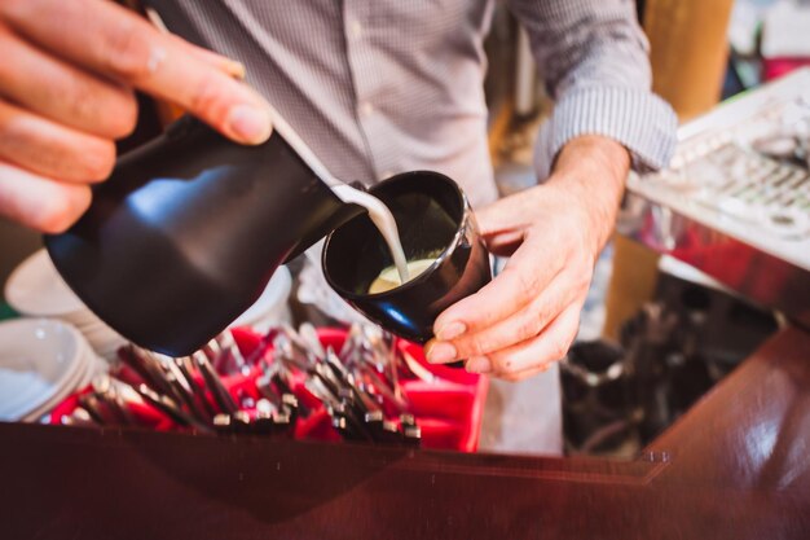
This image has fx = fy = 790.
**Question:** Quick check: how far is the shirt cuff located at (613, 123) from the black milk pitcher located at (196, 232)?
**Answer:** The distance is about 14.0 inches.

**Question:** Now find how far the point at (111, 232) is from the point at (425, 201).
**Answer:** About 6.9 inches, straight-line.

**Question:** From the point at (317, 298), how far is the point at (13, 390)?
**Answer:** That's roughly 9.2 inches.

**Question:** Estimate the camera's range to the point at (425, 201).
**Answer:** About 17.2 inches from the camera.

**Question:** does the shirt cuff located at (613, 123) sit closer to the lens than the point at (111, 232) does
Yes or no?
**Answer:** no

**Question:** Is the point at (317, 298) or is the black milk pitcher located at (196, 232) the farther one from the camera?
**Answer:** Looks like the point at (317, 298).

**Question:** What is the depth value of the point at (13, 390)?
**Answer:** I'd say 22.3 inches.

